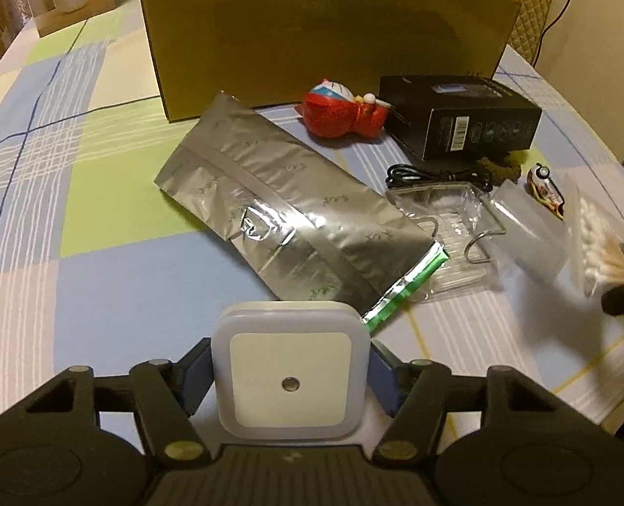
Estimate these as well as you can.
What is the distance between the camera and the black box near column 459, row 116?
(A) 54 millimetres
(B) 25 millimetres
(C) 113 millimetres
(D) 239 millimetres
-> (D) 239 millimetres
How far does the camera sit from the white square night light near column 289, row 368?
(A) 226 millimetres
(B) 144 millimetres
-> (B) 144 millimetres
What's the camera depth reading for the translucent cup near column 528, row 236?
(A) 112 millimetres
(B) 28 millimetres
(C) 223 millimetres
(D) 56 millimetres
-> (C) 223 millimetres
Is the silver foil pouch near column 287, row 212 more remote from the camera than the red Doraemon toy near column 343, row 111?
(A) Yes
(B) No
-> (B) No
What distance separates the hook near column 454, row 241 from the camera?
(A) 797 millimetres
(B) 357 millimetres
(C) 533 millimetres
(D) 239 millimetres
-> (D) 239 millimetres
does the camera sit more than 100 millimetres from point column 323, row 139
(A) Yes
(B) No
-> (A) Yes
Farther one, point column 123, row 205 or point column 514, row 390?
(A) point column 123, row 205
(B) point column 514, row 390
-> (A) point column 123, row 205
